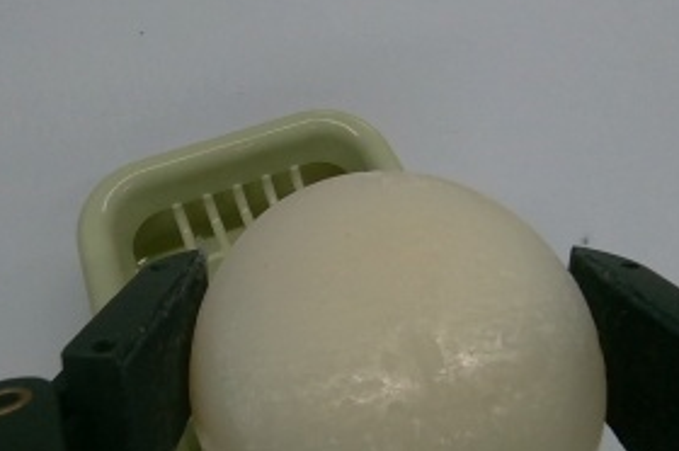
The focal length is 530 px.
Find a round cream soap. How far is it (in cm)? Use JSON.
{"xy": [398, 364], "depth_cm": 7.0}
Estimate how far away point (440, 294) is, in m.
0.07
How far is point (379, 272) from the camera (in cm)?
7.7
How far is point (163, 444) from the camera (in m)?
0.07
